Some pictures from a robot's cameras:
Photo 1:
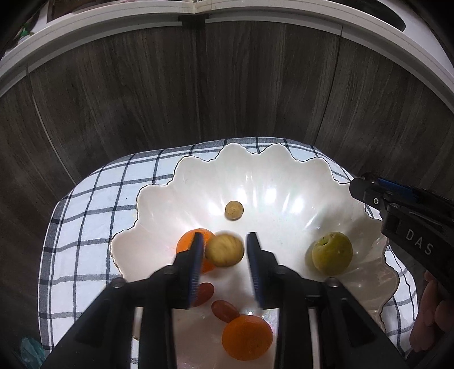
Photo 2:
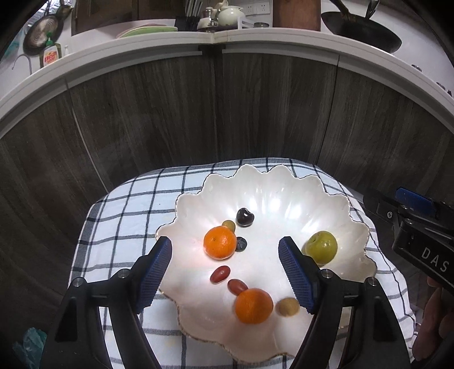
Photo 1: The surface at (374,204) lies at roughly 0.102 meters from the camera.
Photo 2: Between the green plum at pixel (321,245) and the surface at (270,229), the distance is 0.092 meters.
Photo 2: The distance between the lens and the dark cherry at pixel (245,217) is 0.265 meters.
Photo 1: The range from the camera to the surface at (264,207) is 0.223 meters.
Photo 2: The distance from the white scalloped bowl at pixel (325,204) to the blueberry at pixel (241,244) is 0.151 meters.
